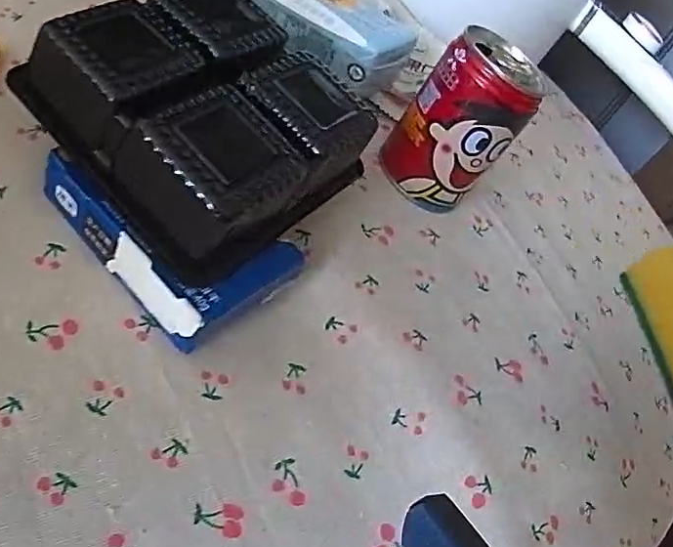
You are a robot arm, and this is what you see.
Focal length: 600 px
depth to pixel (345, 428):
22.5 centimetres
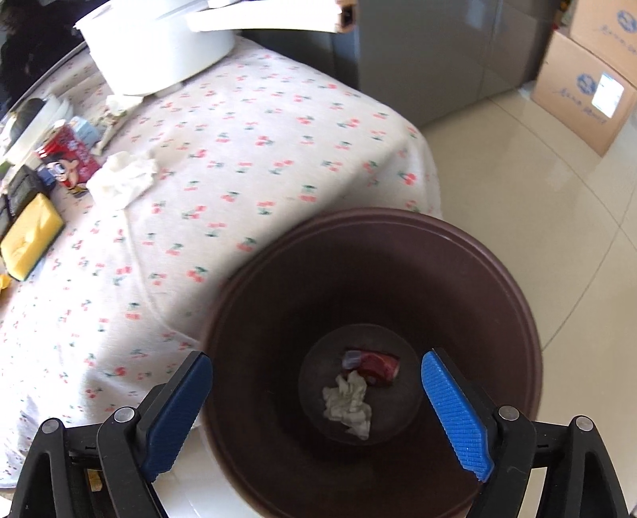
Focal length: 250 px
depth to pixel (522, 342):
16.9 centimetres
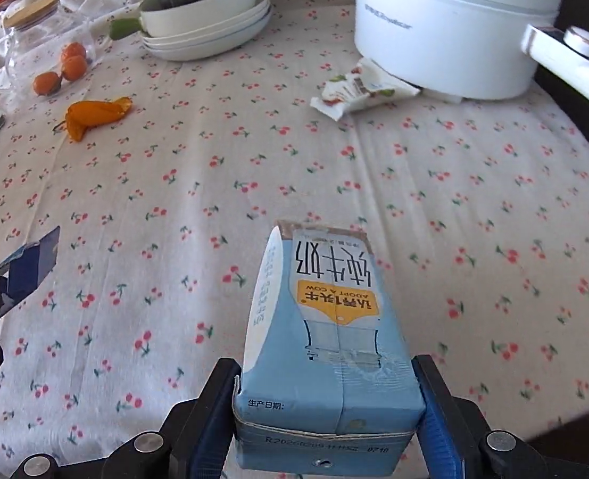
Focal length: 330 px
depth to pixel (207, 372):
21.2 centimetres
